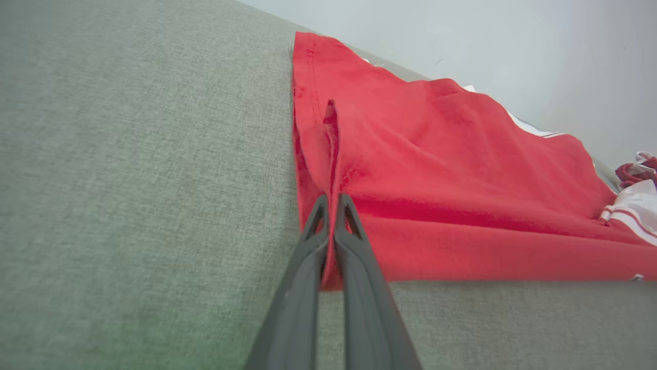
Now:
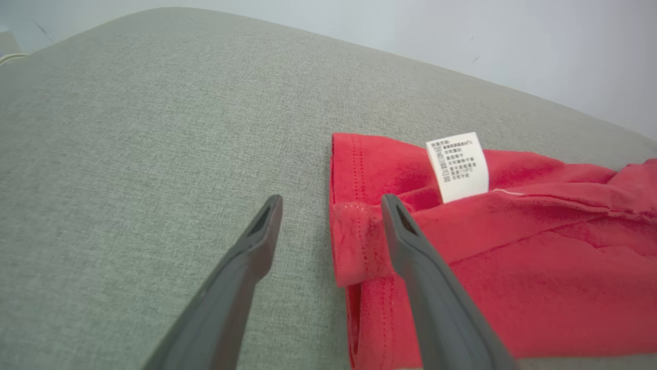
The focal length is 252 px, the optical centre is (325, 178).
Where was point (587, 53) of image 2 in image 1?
[541, 67]
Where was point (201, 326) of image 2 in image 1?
on the gripper
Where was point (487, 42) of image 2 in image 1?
[448, 45]
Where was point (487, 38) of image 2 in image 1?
[449, 41]
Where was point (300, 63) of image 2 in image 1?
[224, 46]
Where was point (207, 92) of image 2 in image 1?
[66, 77]
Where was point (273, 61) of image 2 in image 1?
[187, 39]
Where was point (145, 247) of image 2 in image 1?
out of view
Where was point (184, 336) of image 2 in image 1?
on the gripper
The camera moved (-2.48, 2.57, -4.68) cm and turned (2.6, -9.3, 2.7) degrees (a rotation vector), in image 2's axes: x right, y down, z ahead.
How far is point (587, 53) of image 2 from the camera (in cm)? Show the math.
Same point in image 1: (541, 67)
Lens distortion: too large to triangulate
Estimated depth ≈ 50.2 cm
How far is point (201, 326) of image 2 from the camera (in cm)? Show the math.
Same point in image 1: it moves with the camera, so can't triangulate
Estimated depth ≈ 5.5 cm
